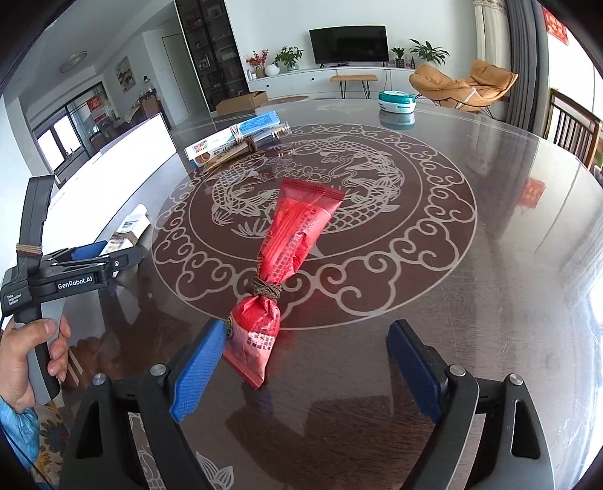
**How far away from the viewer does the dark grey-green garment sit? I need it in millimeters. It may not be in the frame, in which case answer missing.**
missing

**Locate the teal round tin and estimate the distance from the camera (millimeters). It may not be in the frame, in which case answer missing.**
397,101, 320 mm

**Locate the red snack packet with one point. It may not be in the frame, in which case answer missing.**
298,230

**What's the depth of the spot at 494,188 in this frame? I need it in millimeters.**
180

